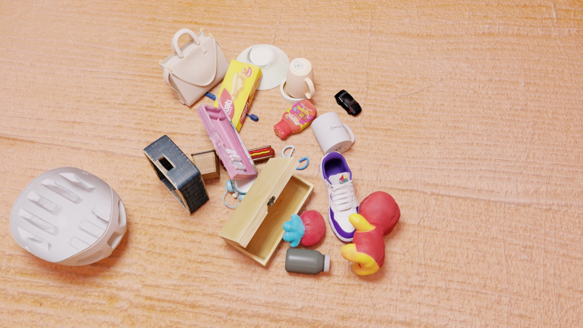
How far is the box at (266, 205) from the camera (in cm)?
106.7
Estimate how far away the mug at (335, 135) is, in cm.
118.5
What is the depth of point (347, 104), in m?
1.227
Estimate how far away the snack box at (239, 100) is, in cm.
122.5
